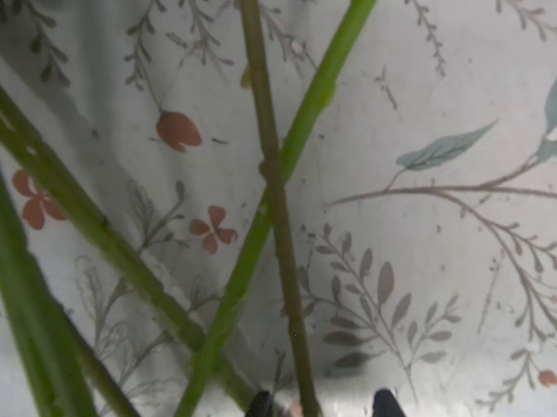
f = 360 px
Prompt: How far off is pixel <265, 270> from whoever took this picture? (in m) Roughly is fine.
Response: 0.10 meters.

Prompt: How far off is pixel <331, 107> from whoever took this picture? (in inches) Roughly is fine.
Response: 4 inches.

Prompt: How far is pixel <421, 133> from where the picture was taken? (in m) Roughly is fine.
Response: 0.09 meters.

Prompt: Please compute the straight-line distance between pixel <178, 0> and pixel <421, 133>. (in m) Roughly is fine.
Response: 0.07 meters.

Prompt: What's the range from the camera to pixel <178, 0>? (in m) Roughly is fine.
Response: 0.10 meters.

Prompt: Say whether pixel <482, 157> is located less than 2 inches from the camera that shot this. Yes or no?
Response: No.

